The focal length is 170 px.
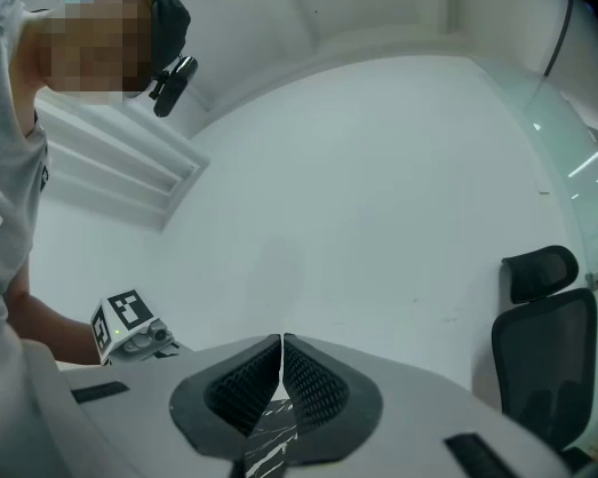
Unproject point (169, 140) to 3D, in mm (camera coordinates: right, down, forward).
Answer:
(-783, -627, 818)

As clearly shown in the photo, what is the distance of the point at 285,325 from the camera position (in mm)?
645

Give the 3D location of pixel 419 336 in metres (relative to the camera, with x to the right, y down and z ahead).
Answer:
(0.418, 0.327, 0.483)

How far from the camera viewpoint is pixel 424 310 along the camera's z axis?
0.501 metres

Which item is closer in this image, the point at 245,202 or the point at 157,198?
the point at 245,202

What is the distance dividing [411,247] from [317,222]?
0.368m

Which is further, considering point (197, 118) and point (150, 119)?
point (197, 118)

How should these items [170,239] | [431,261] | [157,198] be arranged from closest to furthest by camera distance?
[431,261], [170,239], [157,198]

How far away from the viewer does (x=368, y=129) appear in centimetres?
73.2

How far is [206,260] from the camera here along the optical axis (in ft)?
2.865

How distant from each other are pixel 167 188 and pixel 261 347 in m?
1.672

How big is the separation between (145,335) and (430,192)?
88.3 centimetres

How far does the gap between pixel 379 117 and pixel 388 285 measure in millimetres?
784

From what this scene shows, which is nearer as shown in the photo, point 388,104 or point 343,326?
point 343,326

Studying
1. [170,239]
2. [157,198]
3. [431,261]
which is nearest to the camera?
[431,261]

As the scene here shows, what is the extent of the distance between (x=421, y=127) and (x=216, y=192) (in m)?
1.150

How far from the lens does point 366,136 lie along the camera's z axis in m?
0.727

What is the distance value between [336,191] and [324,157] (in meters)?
0.199

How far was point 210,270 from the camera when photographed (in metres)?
0.843

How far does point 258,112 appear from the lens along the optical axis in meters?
1.047

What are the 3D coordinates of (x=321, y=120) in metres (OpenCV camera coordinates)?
(0.133, -0.640, 0.837)

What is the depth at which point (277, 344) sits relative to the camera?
0.323 ft

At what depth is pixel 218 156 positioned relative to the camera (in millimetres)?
1068
